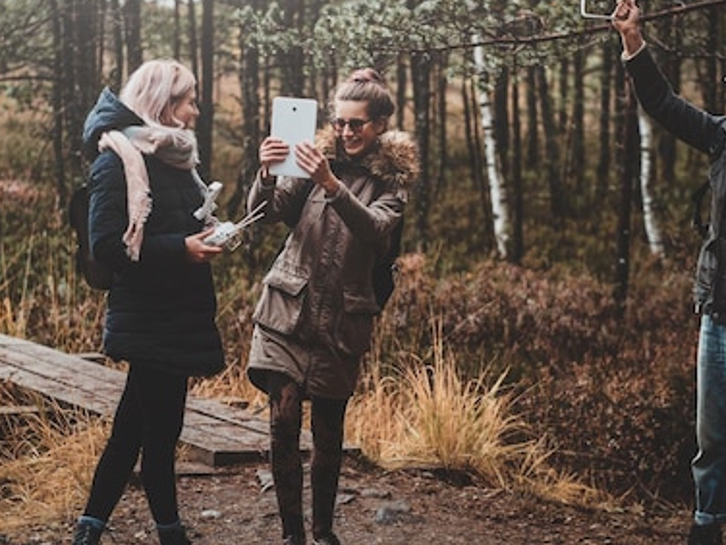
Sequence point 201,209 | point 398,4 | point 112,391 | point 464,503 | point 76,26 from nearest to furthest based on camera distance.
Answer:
point 201,209 < point 464,503 < point 112,391 < point 398,4 < point 76,26

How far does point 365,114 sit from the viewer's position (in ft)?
16.8

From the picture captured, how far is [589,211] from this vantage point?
2373 centimetres

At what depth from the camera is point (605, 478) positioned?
8.01 metres

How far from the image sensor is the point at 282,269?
16.7ft

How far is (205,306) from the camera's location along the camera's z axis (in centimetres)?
480

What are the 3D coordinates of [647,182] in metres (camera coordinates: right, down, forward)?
(4.65, -1.47, 20.01)

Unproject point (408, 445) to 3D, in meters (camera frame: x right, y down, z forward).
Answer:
(0.29, 1.12, 7.95)

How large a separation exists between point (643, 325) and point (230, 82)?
143 ft

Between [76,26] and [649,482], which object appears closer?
[649,482]

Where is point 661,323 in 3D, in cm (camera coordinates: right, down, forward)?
(334, 57, 1375)

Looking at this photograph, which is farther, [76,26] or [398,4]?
[76,26]

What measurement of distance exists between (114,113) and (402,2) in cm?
639

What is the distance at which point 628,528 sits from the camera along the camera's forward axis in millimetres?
7147

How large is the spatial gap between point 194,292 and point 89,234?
46 centimetres

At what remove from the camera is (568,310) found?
13.4m

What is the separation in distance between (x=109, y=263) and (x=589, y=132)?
107 feet

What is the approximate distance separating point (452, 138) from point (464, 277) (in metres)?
18.6

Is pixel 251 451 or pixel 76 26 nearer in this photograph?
pixel 251 451

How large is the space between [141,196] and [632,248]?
57.2 feet

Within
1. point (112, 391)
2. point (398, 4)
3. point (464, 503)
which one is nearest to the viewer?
point (464, 503)

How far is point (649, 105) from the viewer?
5.42m

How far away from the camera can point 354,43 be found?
10169mm
